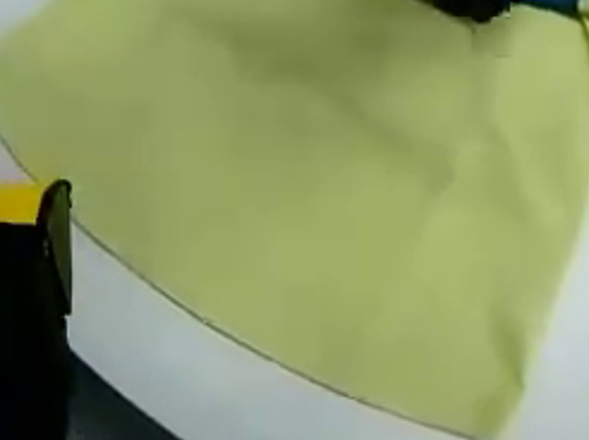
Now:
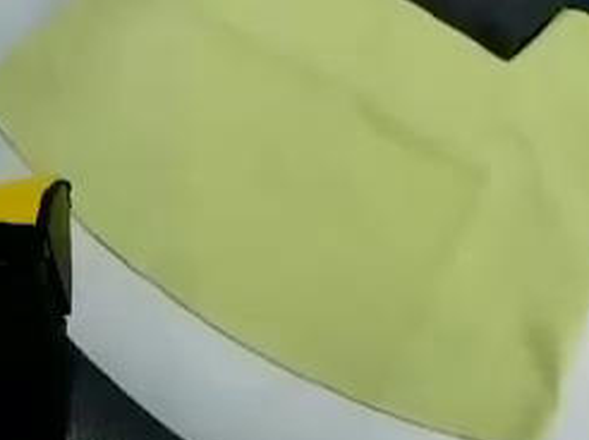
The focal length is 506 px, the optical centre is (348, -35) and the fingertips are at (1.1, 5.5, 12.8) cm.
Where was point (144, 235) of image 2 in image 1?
[125, 220]
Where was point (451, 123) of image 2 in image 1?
[425, 119]
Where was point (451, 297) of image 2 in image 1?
[421, 291]
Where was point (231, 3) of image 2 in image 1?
[214, 0]
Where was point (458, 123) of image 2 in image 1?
[432, 119]
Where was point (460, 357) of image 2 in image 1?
[429, 348]
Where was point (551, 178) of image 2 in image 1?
[521, 174]
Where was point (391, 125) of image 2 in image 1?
[367, 122]
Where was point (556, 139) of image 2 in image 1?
[526, 137]
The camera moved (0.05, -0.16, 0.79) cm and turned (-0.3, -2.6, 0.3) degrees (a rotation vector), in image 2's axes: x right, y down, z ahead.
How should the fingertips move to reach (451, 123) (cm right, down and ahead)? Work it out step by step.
Same point in image 1: (425, 119)
Lens distortion: small
Corrected for the turn = (425, 119) rotated by (0.3, 2.6, -0.3) degrees = (449, 117)
Parallax in y = 117 - 123 = -6 px, too small to triangulate
Estimated depth ≈ 23.9 cm
Right of the camera ≈ 5.1 cm
Down from the camera ≈ 7.8 cm
Offset = (right, down, depth) - fingertips = (5.1, 7.8, 23.9) - (1.1, 5.5, 12.8) = (4.0, 2.3, 11.1) cm
Between the fingers? no
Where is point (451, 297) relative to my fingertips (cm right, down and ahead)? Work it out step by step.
Same point in image 1: (421, 291)
Lens distortion: too large to triangulate
Estimated depth ≈ 17.8 cm
Right of the camera ≈ 4.4 cm
Down from the camera ≈ 14.1 cm
Offset = (right, down, depth) - fingertips = (4.4, 14.1, 17.8) - (1.1, 5.5, 12.8) = (3.3, 8.6, 5.0) cm
Between the fingers? no
